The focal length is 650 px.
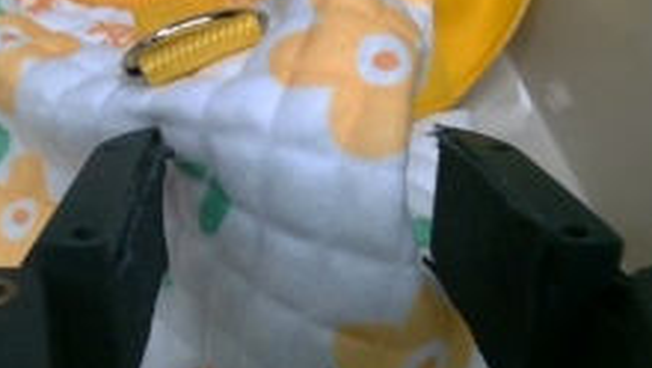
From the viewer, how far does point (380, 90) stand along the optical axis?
0.088 metres

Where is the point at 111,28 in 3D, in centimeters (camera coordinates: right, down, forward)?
(-4.6, -3.3, 13.0)

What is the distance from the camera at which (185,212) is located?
0.346 ft

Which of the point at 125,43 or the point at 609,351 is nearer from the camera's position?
the point at 609,351

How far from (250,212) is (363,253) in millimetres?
18

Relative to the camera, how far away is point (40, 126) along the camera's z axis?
0.111 meters

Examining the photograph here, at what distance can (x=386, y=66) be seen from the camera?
0.090 metres

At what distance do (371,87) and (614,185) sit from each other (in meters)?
0.109

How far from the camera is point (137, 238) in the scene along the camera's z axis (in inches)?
2.96

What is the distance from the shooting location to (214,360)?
10.8cm

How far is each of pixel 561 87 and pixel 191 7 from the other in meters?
0.099

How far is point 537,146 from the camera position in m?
0.189

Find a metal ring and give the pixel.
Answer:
(197,43)

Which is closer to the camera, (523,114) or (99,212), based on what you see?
(99,212)

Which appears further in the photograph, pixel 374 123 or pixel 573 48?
pixel 573 48

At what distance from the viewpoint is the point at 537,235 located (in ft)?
0.237

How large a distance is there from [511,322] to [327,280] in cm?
2.3

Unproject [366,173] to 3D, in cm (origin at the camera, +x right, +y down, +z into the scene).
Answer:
(0.5, -0.1, 8.4)
